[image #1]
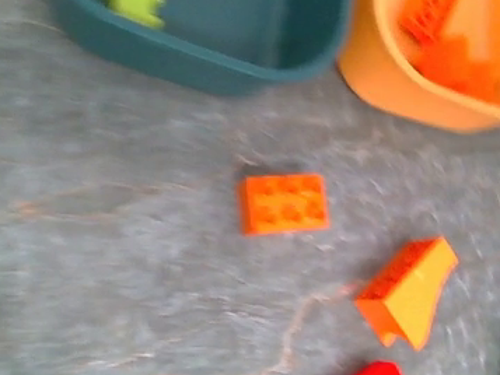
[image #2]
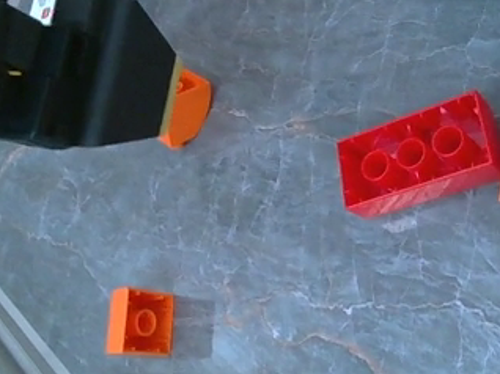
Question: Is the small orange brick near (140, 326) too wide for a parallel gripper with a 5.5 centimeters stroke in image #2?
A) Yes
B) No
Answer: B

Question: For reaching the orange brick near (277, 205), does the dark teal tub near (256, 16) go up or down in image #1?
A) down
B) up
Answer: A

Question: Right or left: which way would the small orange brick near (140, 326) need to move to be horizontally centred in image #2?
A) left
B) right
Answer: B

